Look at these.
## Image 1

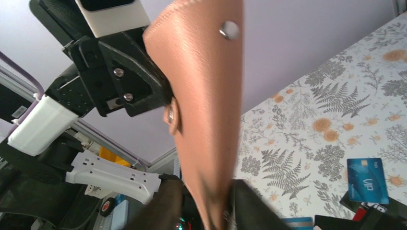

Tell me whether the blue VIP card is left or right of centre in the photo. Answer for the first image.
Right
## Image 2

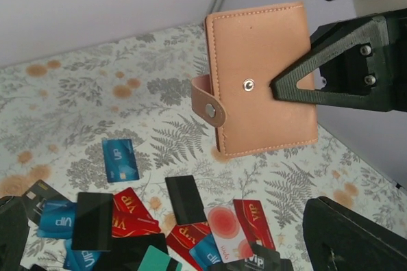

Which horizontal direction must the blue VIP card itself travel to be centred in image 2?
Right
